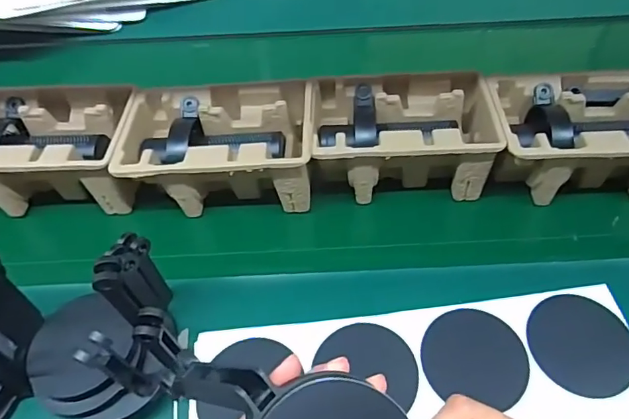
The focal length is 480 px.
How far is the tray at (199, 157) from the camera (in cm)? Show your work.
Edges: (111, 160), (311, 151)
Actual span: about 25.3 cm
Span in pixels = sqrt((311 - 111)^2 + (160 - 151)^2) = 200 px
Distance from the camera = focal length * actual span / span in pixels = 480 * 25.3 / 200 = 60.7 cm
